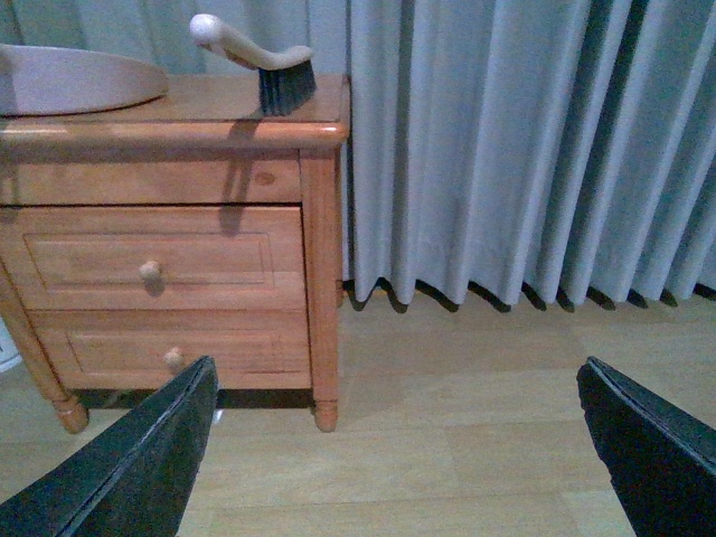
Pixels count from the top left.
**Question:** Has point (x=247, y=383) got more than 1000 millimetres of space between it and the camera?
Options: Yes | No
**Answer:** No

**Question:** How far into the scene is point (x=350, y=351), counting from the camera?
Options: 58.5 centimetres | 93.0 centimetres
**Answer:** 93.0 centimetres

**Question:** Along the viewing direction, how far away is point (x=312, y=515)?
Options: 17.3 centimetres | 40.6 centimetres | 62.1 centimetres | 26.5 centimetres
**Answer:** 62.1 centimetres

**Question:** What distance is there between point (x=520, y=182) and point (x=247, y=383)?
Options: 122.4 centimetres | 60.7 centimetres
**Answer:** 60.7 centimetres

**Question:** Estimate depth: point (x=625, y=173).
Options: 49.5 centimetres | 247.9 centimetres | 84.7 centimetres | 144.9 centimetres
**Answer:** 84.7 centimetres

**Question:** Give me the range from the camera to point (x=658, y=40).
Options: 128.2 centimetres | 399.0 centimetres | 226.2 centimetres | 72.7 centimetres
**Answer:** 72.7 centimetres

